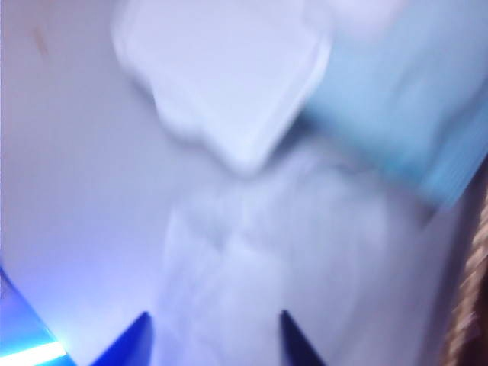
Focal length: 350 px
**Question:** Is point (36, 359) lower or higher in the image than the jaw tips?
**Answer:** Point (36, 359) is lower in the image.

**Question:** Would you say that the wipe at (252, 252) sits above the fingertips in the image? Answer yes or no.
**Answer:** Yes.

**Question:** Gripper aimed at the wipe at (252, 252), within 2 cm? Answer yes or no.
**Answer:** no

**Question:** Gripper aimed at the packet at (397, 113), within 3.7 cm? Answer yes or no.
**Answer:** no

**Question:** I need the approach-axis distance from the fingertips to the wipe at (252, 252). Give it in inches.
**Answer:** The wipe at (252, 252) is 3 in ahead.

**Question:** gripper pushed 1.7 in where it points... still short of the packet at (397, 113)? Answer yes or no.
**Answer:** yes

